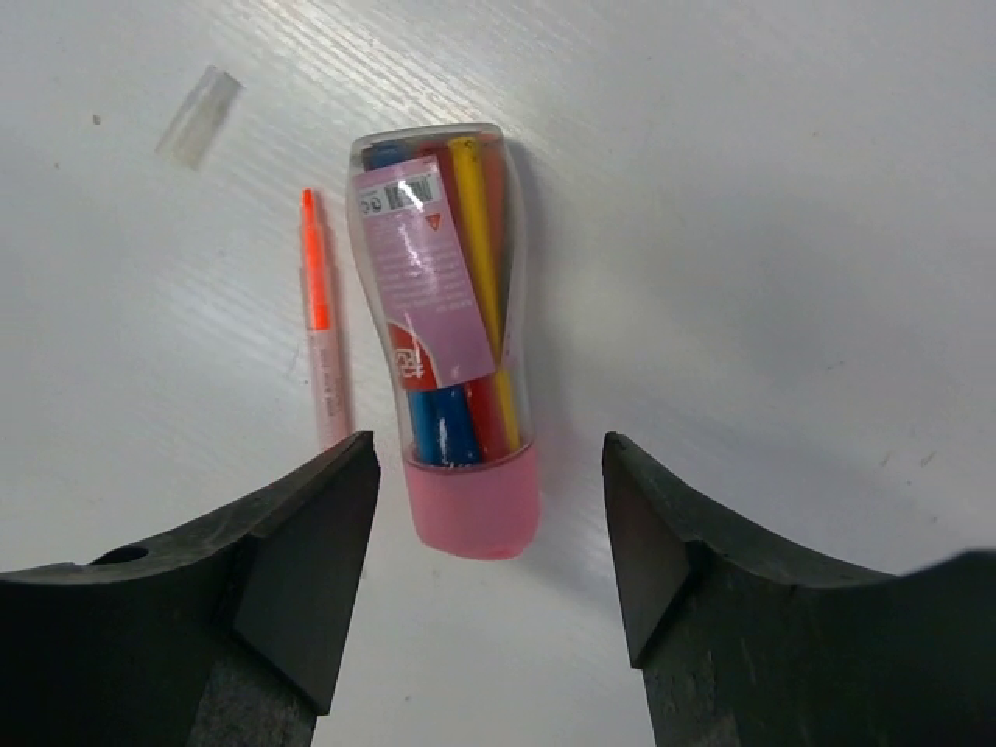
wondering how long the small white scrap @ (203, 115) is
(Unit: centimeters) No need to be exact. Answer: 3 cm end to end.
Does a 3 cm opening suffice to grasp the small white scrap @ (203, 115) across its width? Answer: Yes.
